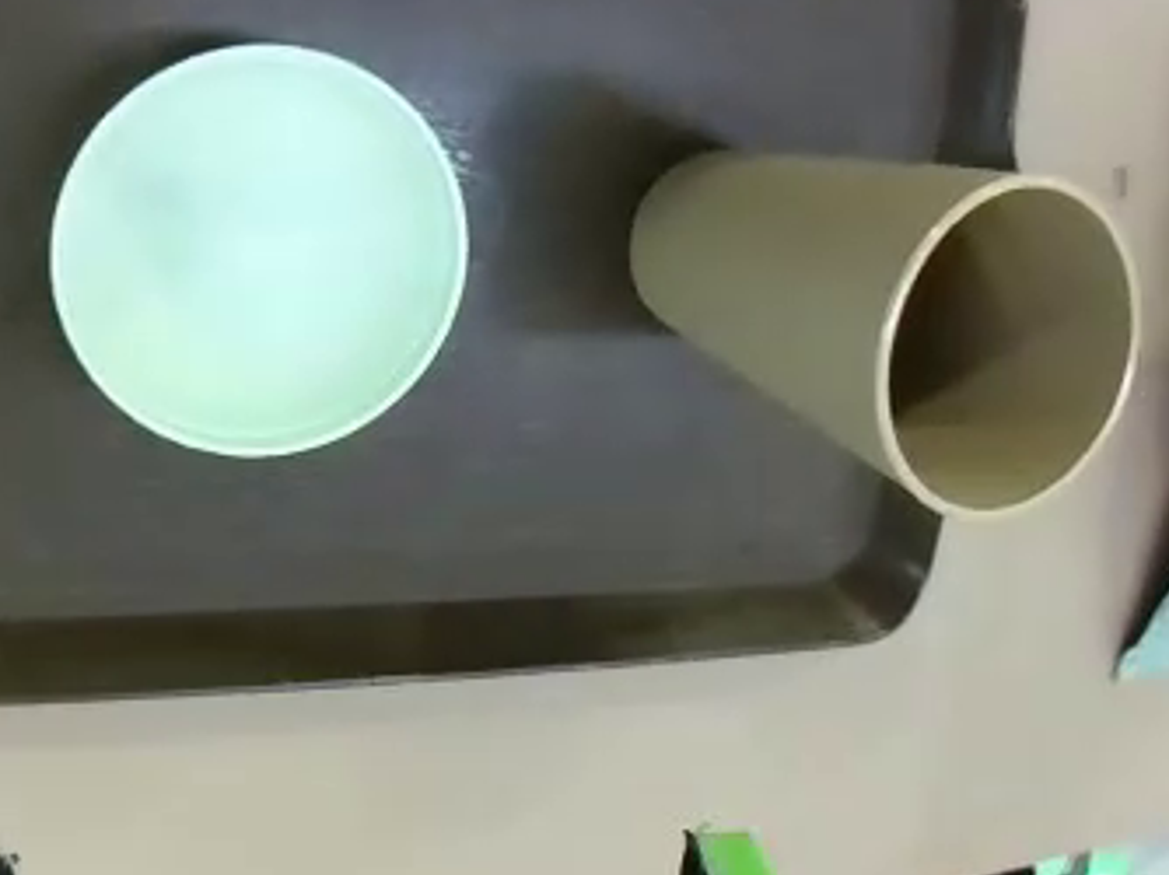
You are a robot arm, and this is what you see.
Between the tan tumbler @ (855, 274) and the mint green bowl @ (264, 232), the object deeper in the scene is the mint green bowl.
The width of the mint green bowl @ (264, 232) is 11.3 cm.
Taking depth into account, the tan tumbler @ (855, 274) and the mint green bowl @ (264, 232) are 17.4 cm apart.
